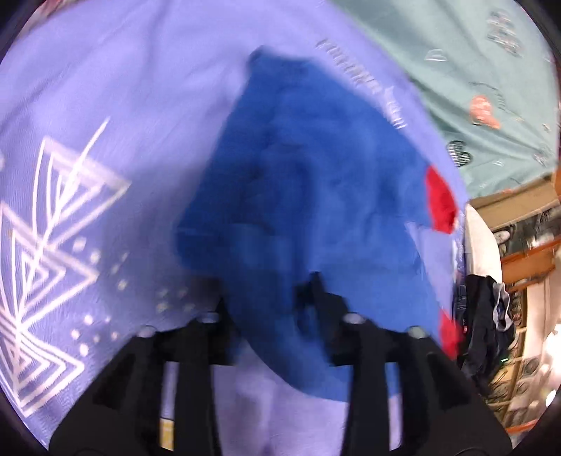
Prompt: How much distance lies between the point at (147, 247) and the point at (421, 79), point to point? Answer in cm.
Response: about 68.5 cm

Prompt: What's the depth of the point at (197, 199) in this frame? Answer in cm.
Response: about 12.4 cm

Prompt: What is the depth value of the point at (105, 203)? Answer in cm.
Response: about 9.0 cm

Prompt: The point at (167, 92) is how far from the camera? Answer in cm.
Response: about 12.2 cm

Prompt: Please compute the straight-line distance between the point at (407, 215) and the point at (167, 92). Answer in cm.
Response: about 32.9 cm

